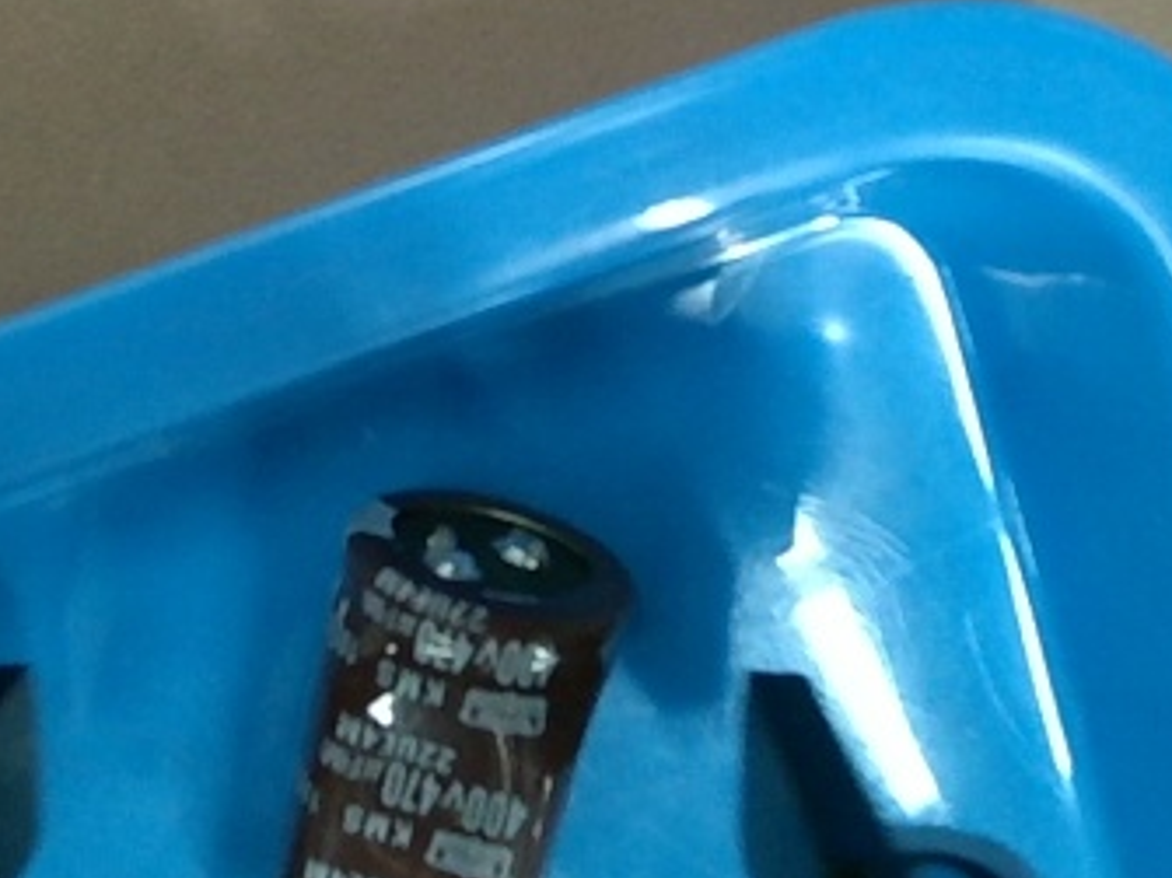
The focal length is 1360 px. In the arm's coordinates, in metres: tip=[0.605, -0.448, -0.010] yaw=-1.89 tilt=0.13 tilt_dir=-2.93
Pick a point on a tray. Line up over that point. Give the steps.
Tray: at (991, 439)
Going straight down, the gripper lands at: (387, 758)
Gap right in the picture: about 0.070 m
Gap up in the picture: about 0.041 m
Picture right, in the arm's axes = (cos(yaw), sin(yaw)) = (cos(-1.89), sin(-1.89)) = (-0.314, -0.949)
Picture up, in the arm's axes = (-sin(yaw), cos(yaw)) = (0.949, -0.314)
Move = gap right * picture right + gap up * picture up = 0.070 * (-0.314, -0.949) + 0.041 * (0.949, -0.314) = (0.017, -0.079) m
Target = tip + move = (0.605, -0.448) + (0.017, -0.079) = (0.622, -0.527) m
Length of the move = sqrt(0.017^2 + (-0.079)^2) = 0.081 m
Lined up already (within 0.02 m)? 0.081 >= 0.02, so no
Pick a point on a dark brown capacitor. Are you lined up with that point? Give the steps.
Dark brown capacitor: at (432, 792)
Going straight down, the gripper lands at: (387, 758)
Gap right in the picture: about 0.005 m
Gap up in the picture: about 0.017 m, after correcting for the viewing angle (in raw pixels, the point is below the landing spot)
Picture right, in the arm's axes = (cos(yaw), sin(yaw)) = (cos(-1.89), sin(-1.89)) = (-0.314, -0.949)
Picture up, in the arm's axes = (-sin(yaw), cos(yaw)) = (0.949, -0.314)
Move = gap right * picture right + gap up * picture up = 0.005 * (-0.314, -0.949) + 0.017 * (0.949, -0.314) = (0.015, -0.010) m
Target = tip + move = (0.605, -0.448) + (0.015, -0.010) = (0.620, -0.458) m
Length of the move = sqrt(0.015^2 + (-0.010)^2) = 0.018 m
Lined up (within 0.02 m)? 0.018 < 0.02, so yes
